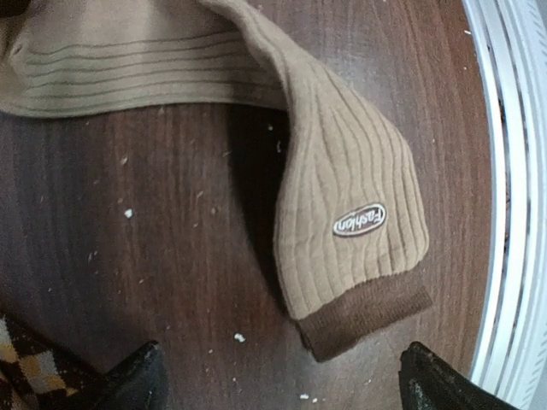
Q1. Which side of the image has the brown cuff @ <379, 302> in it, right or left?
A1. right

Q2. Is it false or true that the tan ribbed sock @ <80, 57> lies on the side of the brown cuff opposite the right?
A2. true

